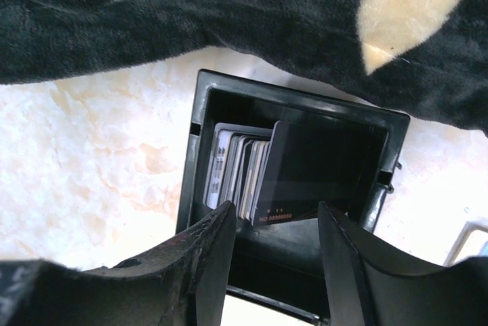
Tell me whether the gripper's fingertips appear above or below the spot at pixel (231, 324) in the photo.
above

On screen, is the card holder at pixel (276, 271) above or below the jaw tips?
below

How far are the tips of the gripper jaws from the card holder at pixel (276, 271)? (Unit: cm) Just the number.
13.2

